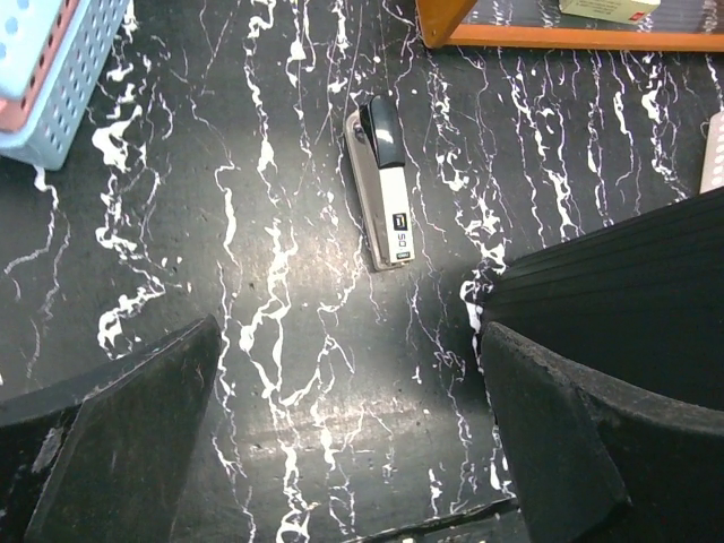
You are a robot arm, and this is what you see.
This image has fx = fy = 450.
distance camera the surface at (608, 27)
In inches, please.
21 inches.
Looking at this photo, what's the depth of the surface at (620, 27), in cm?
53 centimetres.
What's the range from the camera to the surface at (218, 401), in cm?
36 centimetres.
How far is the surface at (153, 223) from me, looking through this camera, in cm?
36 centimetres.
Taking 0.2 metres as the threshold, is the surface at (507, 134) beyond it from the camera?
Yes.
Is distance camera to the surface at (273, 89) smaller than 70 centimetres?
Yes.
